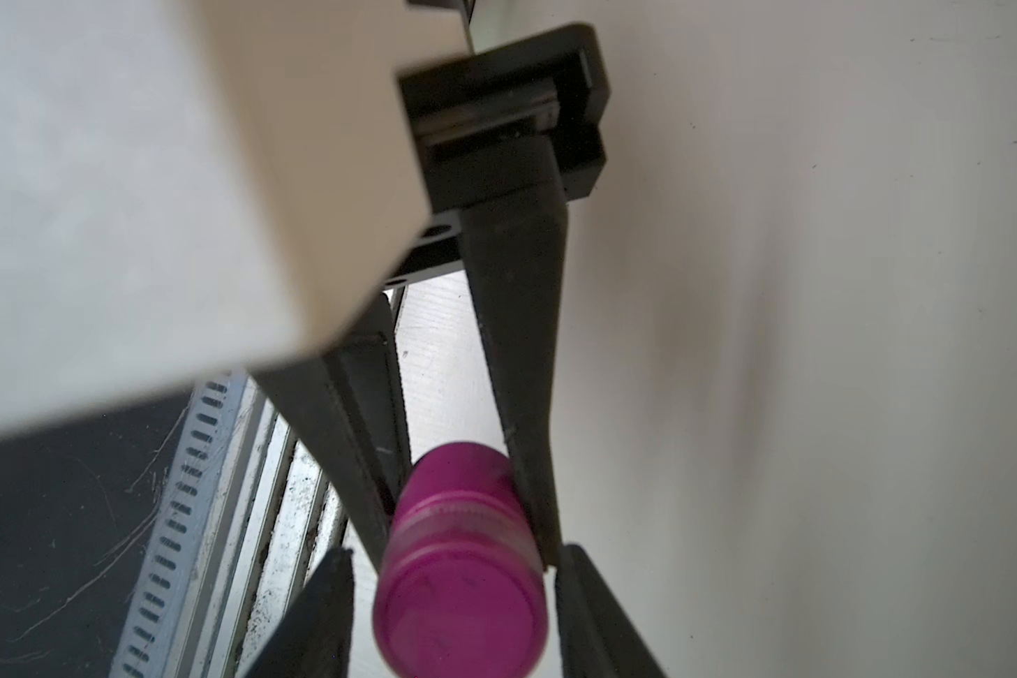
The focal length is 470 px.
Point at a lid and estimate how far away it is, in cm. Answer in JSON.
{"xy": [461, 625], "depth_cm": 8.7}
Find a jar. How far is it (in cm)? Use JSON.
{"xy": [455, 480], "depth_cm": 10.2}
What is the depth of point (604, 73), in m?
0.092
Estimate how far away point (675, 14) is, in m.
0.286
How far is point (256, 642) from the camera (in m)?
0.283
